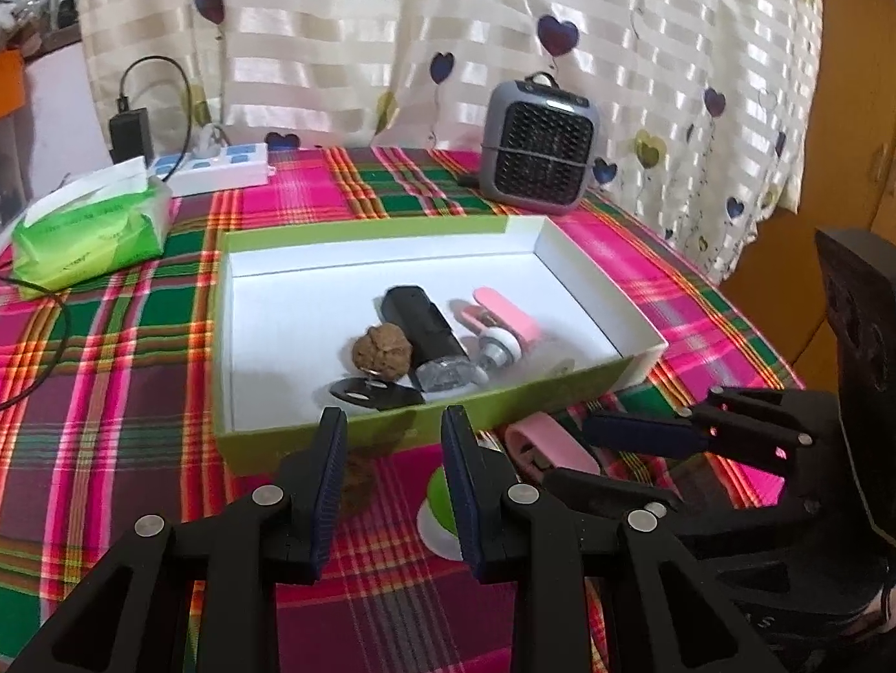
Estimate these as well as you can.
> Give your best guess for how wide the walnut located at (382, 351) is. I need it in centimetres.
It measures about 2.8 centimetres.
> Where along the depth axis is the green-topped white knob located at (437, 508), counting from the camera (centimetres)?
About 12.5 centimetres from the camera.
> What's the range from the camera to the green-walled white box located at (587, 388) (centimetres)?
I'd estimate 19.0 centimetres.
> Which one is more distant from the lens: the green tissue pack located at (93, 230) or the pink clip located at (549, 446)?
The green tissue pack is the farther one.
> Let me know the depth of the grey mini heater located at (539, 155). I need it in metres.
0.351 metres from the camera.
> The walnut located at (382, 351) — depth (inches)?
Its depth is about 7.1 inches.
